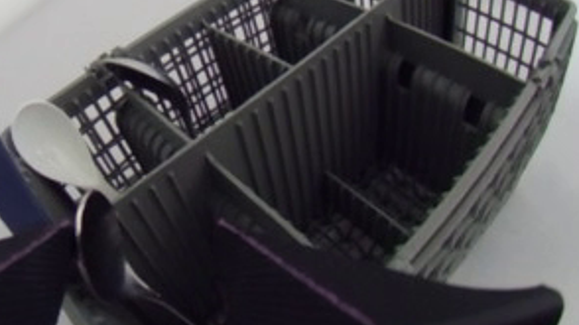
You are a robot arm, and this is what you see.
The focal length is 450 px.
The actual distance between the metal spoon at (99, 249) and the white spoon at (50, 140) is close to 6.9 centimetres.
The camera sees the metal spoon at (99, 249) at a depth of 11.7 centimetres.
In camera coordinates, the spot at (359, 138) has a depth of 21.2 centimetres.
The camera sees the white spoon at (50, 140) at a depth of 16.0 centimetres.
